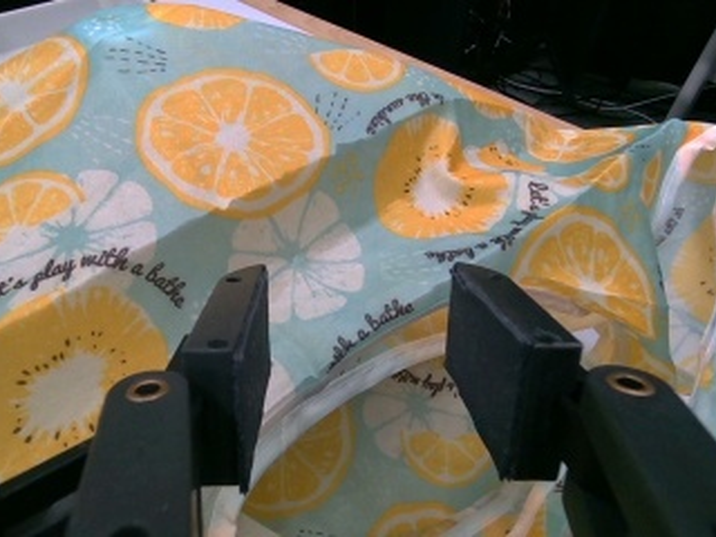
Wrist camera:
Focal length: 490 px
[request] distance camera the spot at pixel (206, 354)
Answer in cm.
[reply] Estimated at 6.8 centimetres.
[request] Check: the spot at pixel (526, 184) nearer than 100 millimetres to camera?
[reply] No
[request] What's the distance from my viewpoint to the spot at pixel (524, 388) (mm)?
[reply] Approximately 75 millimetres.
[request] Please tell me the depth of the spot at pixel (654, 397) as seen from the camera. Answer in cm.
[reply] Estimated at 6.8 centimetres.
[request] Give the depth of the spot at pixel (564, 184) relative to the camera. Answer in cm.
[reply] Looks like 16.2 centimetres.
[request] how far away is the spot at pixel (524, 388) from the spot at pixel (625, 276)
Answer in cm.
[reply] It's about 10.4 centimetres.
